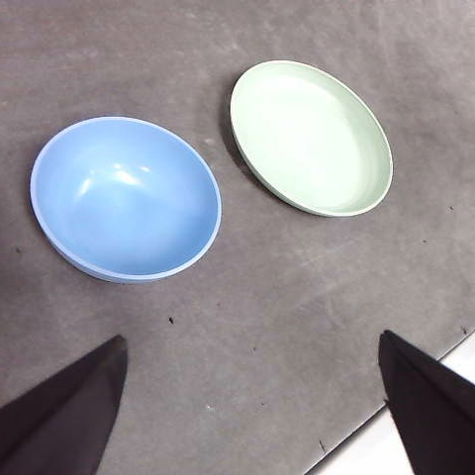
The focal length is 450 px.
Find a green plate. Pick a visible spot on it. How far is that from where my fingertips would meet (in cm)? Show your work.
Where the fingertips would meet: pixel (258, 346), depth ≈ 12.3 cm
Green plate: pixel (310, 139), depth ≈ 51.2 cm
Ahead = object depth - fingertip depth = 51.2 - 12.3 = 38.9 cm
Right of the fingertips ≈ 6.2 cm
Down from the fingertips ≈ -14.3 cm
Straight-line distance = √(ahead² + right² + down²) = √(38.9² + 6.2² + (-14.3)²) = 41.9 cm
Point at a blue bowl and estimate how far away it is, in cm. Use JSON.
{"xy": [125, 195], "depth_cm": 37.9}
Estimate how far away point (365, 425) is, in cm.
39.3
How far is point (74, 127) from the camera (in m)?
0.33
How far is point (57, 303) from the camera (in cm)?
33.1
